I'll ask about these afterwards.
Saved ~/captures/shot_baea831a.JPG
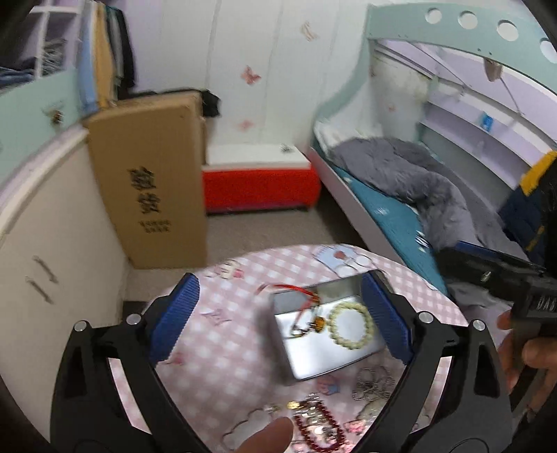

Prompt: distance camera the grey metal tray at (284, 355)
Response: 16.6 cm

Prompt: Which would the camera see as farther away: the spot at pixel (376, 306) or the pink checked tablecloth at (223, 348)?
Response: the pink checked tablecloth at (223, 348)

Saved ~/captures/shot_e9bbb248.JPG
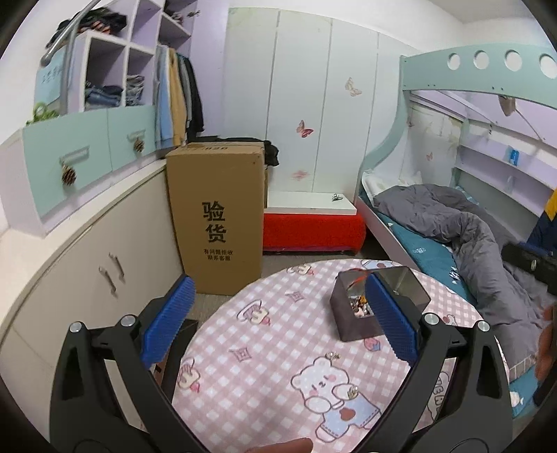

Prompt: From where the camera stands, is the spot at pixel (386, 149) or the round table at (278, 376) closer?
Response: the round table at (278, 376)

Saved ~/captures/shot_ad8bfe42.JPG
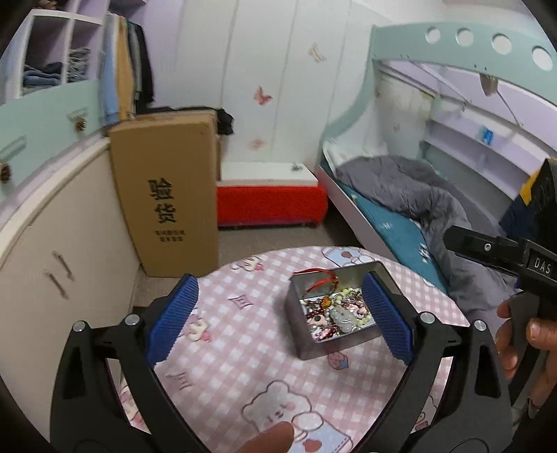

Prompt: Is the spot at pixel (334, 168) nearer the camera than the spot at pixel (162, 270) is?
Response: no

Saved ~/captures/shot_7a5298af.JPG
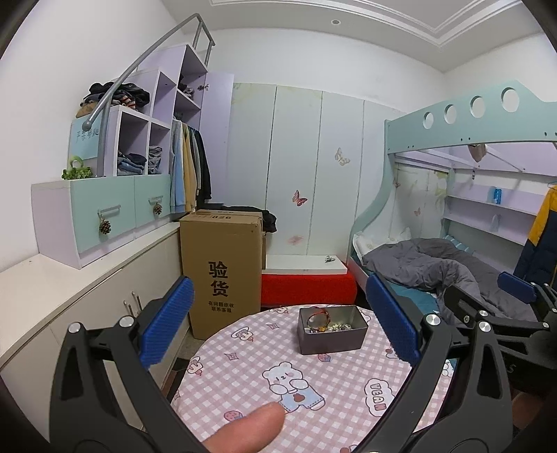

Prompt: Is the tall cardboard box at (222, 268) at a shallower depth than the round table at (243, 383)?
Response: no

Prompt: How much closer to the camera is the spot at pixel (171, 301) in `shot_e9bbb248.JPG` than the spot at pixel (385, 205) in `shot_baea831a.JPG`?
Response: 93.2 cm

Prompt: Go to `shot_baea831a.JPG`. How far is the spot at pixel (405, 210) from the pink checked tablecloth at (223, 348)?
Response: 110.9 cm

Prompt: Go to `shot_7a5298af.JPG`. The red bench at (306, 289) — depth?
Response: 153.9 cm

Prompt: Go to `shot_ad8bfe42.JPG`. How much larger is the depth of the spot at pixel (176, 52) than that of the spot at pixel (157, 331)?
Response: 88.3 cm

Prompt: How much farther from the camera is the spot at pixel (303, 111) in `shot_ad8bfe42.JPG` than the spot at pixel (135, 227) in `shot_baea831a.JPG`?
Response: 59.8 cm

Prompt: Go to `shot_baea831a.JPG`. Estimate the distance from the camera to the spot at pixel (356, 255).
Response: 33.8 cm

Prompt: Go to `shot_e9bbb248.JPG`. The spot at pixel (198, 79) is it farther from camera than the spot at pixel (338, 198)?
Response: no

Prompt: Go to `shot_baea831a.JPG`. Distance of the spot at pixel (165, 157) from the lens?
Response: 68.4 cm

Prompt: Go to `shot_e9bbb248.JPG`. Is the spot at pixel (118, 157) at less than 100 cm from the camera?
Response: yes

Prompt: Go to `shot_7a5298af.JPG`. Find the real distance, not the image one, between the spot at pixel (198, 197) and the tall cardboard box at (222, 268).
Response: 61.6 cm

